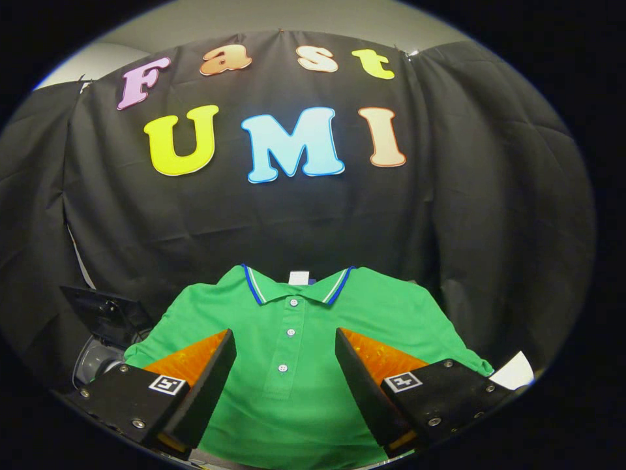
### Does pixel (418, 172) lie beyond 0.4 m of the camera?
yes

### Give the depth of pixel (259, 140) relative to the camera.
Roughly 69.7 cm.

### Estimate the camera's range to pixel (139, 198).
It's 63.8 cm away.

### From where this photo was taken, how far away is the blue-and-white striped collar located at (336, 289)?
25.8 cm from the camera.

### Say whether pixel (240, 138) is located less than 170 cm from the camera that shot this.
yes

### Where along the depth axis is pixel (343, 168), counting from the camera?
Close to 74.9 cm.

